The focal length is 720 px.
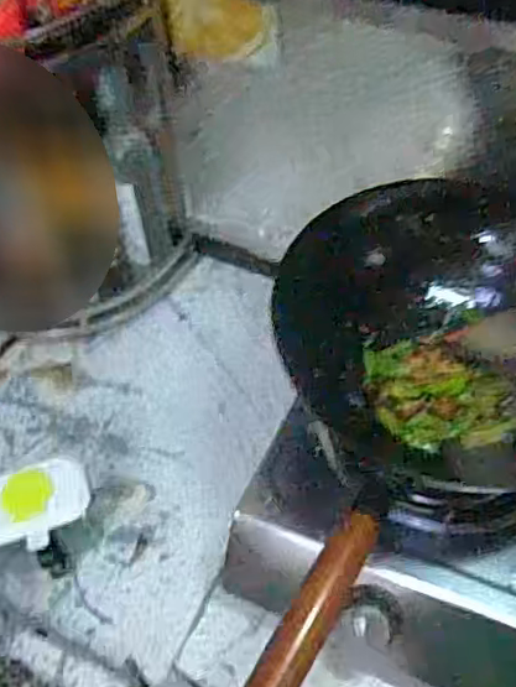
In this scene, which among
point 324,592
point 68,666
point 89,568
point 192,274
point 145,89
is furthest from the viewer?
point 192,274

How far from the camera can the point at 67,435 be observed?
0.86 metres

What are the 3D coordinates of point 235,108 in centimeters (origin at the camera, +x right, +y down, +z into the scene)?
(-2.5, -26.8, 84.8)

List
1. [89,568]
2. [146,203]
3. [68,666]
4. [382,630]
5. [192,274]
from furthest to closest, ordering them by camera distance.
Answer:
1. [192,274]
2. [146,203]
3. [89,568]
4. [68,666]
5. [382,630]

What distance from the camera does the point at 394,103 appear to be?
0.77 m

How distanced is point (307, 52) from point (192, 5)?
0.13m

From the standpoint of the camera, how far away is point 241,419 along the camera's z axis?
2.830 ft

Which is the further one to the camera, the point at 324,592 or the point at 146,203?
the point at 146,203

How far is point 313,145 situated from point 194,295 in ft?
0.87

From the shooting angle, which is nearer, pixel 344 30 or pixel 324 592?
pixel 324 592

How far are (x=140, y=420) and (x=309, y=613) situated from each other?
0.46 metres

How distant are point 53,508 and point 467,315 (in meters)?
0.45

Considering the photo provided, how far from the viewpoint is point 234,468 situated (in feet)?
2.67

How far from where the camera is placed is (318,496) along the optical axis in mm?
665

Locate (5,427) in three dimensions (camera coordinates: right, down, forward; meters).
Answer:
(-0.309, 0.104, 0.873)

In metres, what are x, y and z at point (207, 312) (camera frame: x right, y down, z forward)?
(-0.068, -0.040, 0.972)

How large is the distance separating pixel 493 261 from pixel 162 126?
426 mm

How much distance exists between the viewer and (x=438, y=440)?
635mm

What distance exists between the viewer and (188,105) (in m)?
0.85

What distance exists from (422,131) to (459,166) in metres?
0.05

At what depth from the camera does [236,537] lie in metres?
0.66

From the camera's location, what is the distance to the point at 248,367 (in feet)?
2.99

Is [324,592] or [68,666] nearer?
[324,592]
